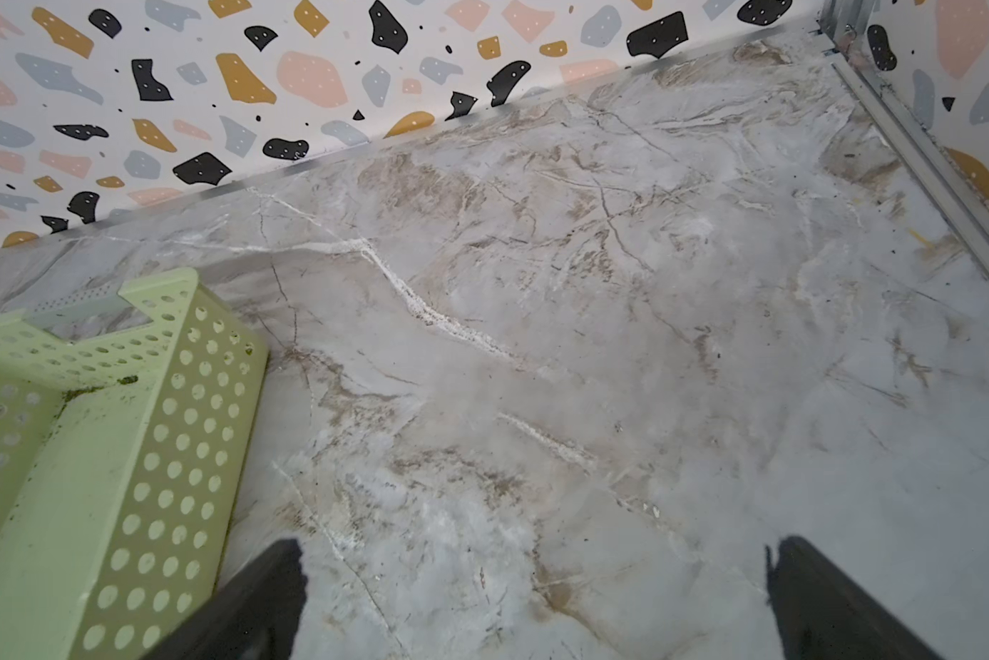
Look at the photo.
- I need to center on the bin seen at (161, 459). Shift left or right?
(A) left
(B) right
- (A) left
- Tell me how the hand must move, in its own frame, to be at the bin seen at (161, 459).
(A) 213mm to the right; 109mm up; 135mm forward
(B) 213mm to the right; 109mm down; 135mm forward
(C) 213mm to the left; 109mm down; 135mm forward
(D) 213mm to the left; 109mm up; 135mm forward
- (C) 213mm to the left; 109mm down; 135mm forward
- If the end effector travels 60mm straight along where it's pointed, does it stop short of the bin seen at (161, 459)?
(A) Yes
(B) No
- (A) Yes
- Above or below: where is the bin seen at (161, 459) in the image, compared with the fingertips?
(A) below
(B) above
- (B) above
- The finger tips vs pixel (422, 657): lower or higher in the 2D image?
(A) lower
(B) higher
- (B) higher
